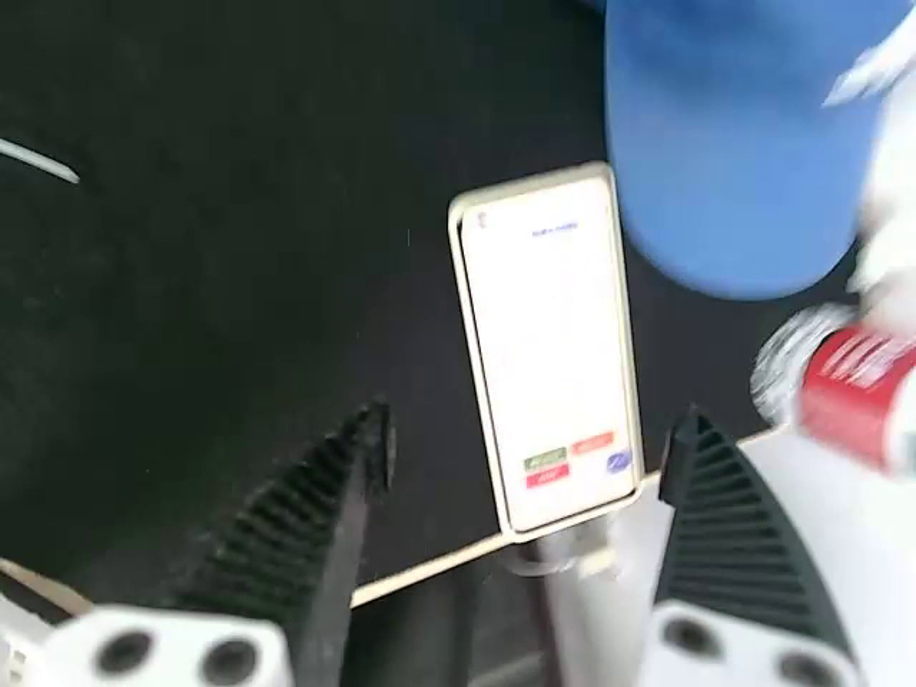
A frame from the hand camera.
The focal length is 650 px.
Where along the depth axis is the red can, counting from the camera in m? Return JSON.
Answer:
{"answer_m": 0.291}
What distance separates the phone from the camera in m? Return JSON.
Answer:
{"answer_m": 0.305}
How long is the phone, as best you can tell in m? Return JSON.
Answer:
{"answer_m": 0.173}
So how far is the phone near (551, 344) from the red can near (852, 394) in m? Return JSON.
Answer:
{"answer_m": 0.134}
